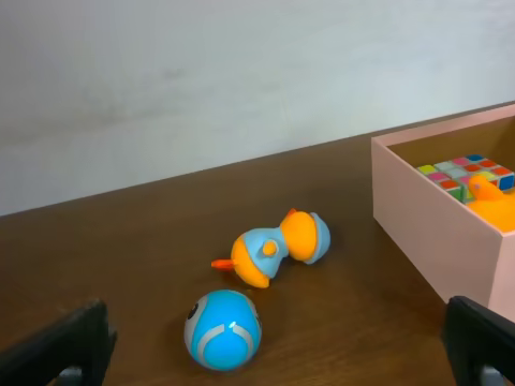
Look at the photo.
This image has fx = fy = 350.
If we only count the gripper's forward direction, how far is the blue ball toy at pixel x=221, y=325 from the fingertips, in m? 0.111 m
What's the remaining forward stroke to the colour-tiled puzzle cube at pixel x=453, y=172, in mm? 271 mm
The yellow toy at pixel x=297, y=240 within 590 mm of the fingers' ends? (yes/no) yes
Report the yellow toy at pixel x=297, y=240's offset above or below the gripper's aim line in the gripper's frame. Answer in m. down 0.122 m
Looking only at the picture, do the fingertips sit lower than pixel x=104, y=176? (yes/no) yes
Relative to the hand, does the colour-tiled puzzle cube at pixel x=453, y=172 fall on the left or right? right
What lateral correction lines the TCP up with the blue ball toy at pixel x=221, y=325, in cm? left 4.2 cm
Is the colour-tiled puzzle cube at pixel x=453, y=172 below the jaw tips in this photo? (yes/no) no
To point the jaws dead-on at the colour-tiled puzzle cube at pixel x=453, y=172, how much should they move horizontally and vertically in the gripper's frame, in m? right 0.184 m and down 0.069 m
